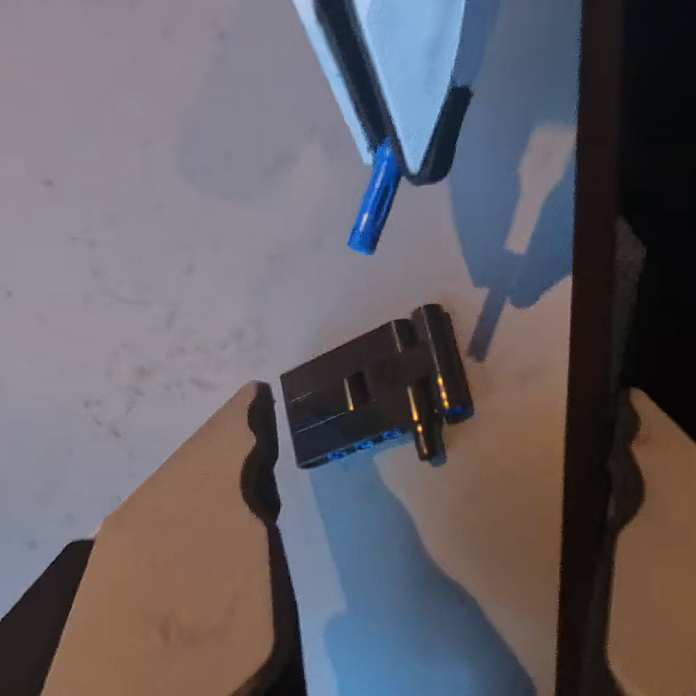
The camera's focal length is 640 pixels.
[request] Give the depth of the pin at x=370, y=199 relative to the camera. I need it in centimeters. Roughly is fine. Leave out the unit.
[reply] 11
[request] Give the depth of point x=294, y=284 relative to the camera. I need it in centimeters. Roughly is fine. Leave out the unit.
[reply] 18
[request] Give the depth of the small black lego assembly at x=372, y=394 relative to the camera. I need it in centimeters. Roughly is fine. Leave out the unit.
[reply] 15
